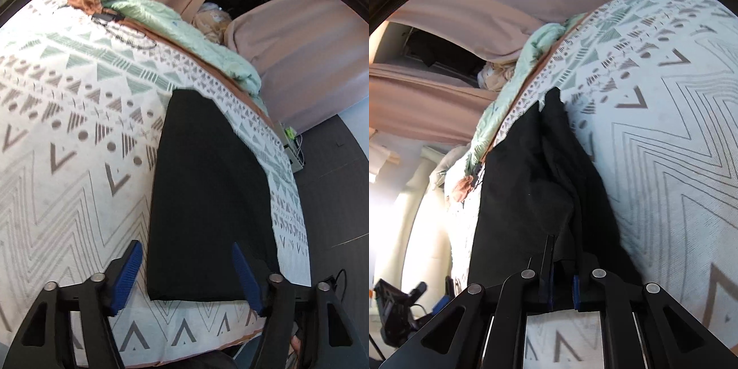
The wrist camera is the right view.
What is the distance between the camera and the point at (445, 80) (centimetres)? About 114.9cm
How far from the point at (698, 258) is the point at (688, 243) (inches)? About 0.5in
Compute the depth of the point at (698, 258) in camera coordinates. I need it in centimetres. About 7.0cm
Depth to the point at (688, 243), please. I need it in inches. About 3.1in
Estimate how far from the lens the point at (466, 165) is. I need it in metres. About 1.194m
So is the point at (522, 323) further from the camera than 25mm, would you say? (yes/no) Yes
